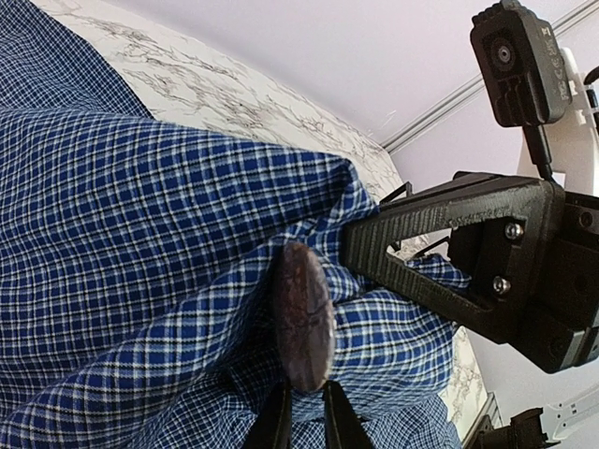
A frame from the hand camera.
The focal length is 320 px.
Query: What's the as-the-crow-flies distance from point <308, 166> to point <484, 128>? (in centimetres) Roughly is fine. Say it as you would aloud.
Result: eighty-one centimetres
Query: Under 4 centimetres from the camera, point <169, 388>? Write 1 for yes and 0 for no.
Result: 0
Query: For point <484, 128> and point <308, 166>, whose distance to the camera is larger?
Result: point <484, 128>
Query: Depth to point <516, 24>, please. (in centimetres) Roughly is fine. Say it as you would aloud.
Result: nine centimetres
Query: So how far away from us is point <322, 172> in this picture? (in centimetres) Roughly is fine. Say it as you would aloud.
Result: ten centimetres
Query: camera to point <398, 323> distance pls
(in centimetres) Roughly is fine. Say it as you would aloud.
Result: ten centimetres
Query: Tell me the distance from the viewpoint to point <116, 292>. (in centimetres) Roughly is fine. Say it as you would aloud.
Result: ten centimetres
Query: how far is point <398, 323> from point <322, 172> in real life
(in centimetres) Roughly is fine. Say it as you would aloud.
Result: six centimetres
